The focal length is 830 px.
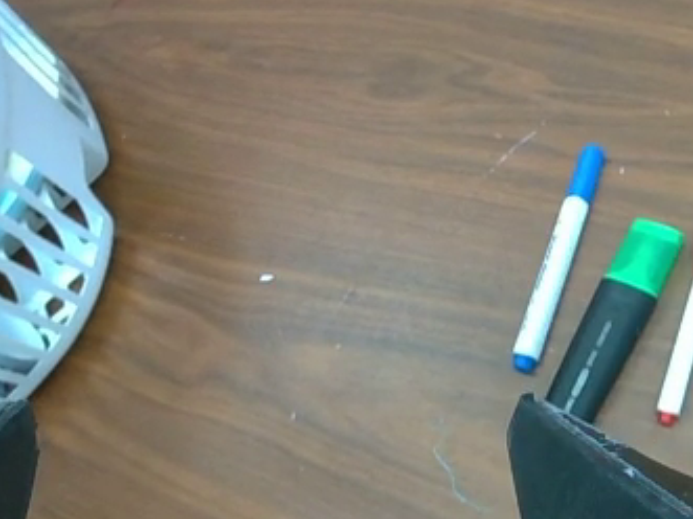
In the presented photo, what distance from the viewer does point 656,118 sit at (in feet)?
1.463

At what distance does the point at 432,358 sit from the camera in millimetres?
446

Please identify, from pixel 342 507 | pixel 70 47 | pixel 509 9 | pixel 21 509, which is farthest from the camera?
pixel 70 47

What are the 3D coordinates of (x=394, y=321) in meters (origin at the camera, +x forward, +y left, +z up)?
(0.461, -0.026, -0.035)

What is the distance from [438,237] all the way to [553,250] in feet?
0.215

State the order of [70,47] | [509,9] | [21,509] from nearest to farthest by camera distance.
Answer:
[21,509], [509,9], [70,47]

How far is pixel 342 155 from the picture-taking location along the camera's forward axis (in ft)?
1.681

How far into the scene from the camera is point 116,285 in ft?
1.793

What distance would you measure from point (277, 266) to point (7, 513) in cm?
37.7

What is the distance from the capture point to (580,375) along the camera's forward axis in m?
0.400

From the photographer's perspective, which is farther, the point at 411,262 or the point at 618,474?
the point at 411,262

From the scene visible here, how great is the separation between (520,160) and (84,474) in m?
0.326

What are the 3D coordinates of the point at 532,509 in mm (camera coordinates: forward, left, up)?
(137, -31, -42)

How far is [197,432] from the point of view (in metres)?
0.484

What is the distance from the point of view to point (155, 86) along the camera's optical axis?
0.594 meters

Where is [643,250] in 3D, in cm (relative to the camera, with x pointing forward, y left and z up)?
(40.8, -14.1, 0.4)

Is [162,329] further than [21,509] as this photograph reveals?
Yes

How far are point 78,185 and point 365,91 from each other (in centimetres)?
18.9

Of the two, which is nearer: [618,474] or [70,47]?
[618,474]

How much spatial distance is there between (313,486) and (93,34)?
15.79 inches

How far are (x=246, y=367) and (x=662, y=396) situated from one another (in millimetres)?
228

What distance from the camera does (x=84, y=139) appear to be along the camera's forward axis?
0.539 meters

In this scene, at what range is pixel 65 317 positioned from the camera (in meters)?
0.524
